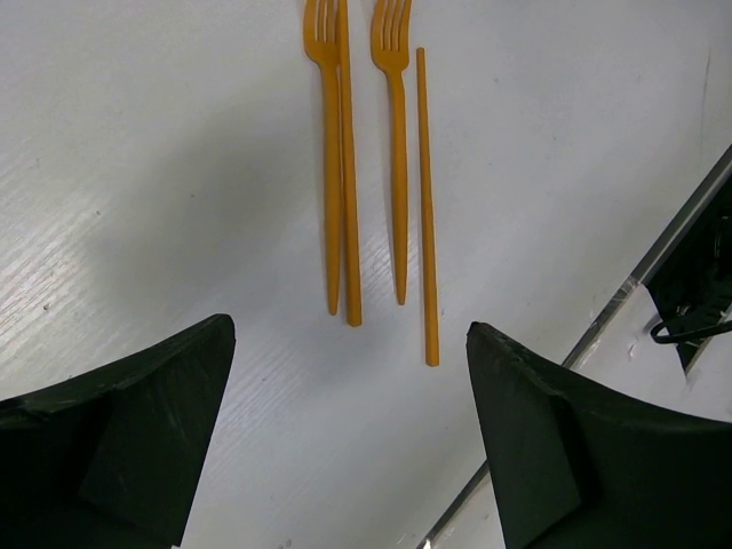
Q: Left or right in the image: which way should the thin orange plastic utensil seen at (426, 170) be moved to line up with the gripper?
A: left
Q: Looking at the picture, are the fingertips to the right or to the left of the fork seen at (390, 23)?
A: left
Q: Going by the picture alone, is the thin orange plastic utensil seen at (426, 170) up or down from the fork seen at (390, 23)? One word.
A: down
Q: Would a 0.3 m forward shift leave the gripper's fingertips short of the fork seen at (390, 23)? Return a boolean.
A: false
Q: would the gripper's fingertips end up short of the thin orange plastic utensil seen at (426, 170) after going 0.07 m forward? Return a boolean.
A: true
